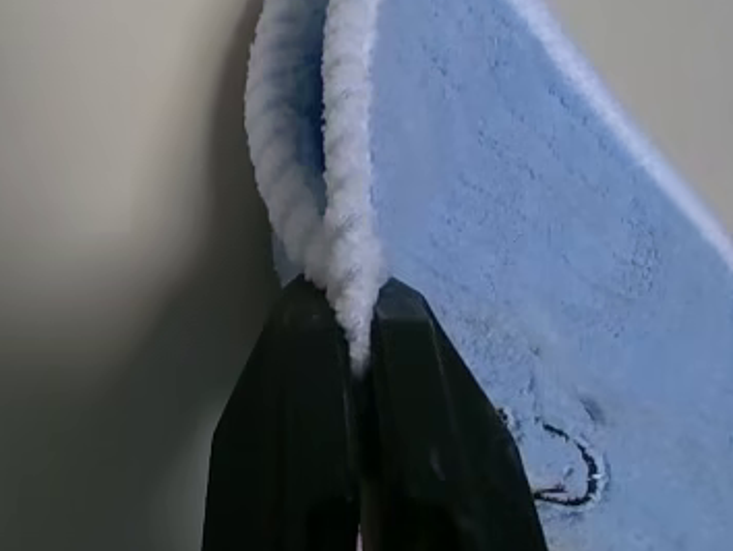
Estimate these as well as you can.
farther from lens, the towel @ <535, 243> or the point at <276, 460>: the towel @ <535, 243>
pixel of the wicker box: wicker box not found
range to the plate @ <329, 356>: not visible
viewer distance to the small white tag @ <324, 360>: not in frame
